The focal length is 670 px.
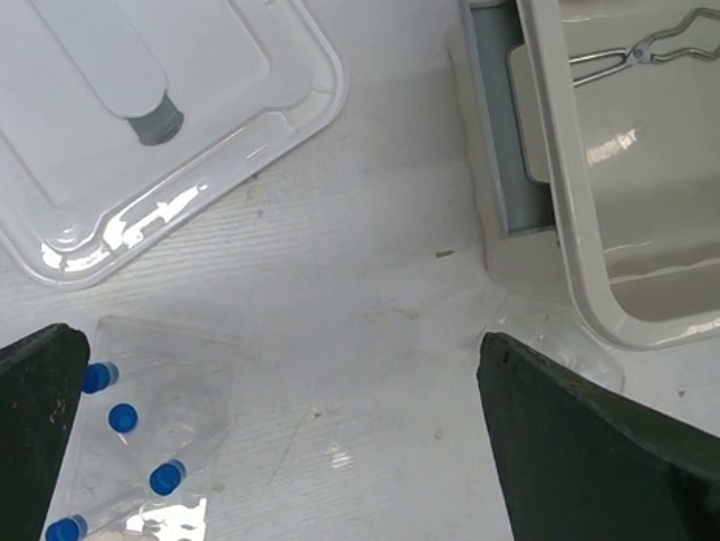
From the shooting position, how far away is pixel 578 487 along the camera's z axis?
0.099m

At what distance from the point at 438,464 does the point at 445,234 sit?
14.0 cm

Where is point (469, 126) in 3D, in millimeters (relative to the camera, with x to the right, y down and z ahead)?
(66, -88, 417)

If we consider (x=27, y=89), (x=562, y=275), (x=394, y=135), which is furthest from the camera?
(x=394, y=135)

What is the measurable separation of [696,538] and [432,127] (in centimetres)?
36.5

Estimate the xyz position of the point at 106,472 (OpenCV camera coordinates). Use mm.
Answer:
(-144, 114, 369)

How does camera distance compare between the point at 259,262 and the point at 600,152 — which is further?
the point at 600,152

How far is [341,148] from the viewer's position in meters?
0.403

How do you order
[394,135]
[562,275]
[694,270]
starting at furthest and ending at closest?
[694,270] > [394,135] > [562,275]

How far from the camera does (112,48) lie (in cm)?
36.8

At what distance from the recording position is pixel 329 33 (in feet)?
1.314

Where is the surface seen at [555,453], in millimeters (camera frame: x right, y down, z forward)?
(30, 28, 107)

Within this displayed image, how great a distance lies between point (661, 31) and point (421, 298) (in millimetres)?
238

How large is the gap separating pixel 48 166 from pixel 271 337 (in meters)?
0.159

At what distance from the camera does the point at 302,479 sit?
39.6 cm

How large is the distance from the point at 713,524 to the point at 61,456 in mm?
114

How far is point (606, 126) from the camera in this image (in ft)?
1.454

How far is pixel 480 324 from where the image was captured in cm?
42.3

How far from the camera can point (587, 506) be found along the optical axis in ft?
0.314

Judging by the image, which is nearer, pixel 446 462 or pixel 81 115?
pixel 81 115

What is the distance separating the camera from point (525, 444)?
120mm

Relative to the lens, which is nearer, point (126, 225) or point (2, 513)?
point (2, 513)

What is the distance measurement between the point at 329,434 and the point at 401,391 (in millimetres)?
51
